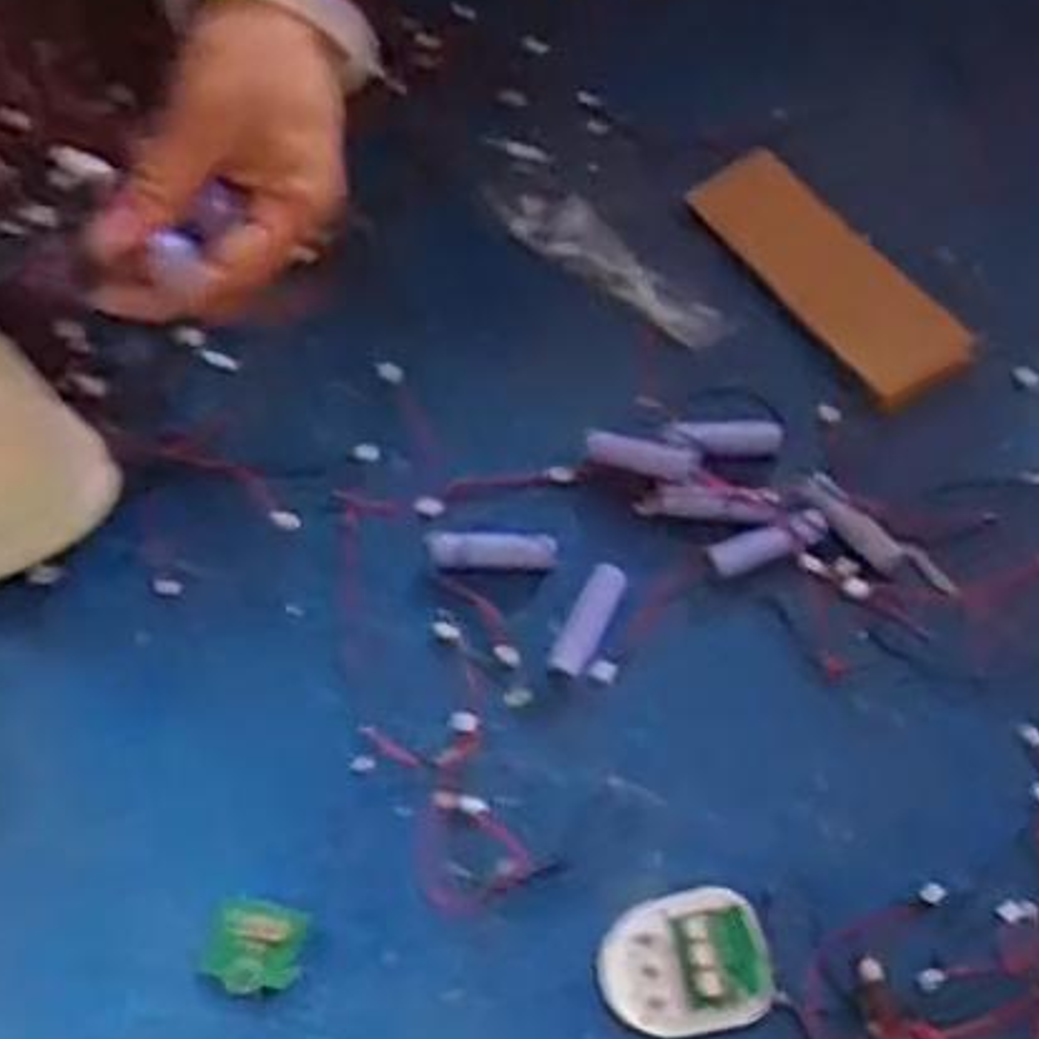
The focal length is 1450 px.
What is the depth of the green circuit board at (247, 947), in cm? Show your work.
Edges: (202, 947), (306, 947)
True size ≈ 3.9 cm
Size in pixels = 306 - 202 = 104 px
Depth = focal length · true size / size in pixels = 1450 · 3.9 / 104 = 54.4 cm
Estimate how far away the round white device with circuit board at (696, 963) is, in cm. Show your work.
Edges: (594, 964), (772, 964)
True size ≈ 6.6 cm
Size in pixels = 772 - 594 = 178 px
Depth = focal length · true size / size in pixels = 1450 · 6.6 / 178 = 53.8 cm
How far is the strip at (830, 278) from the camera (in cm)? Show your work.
Edges: (722, 170), (939, 380)
True size ≈ 13.7 cm
Size in pixels = √((939 - 722)² + (380 - 170)²) = 302 px
Depth = focal length · true size / size in pixels = 1450 · 13.7 / 302 = 65.8 cm
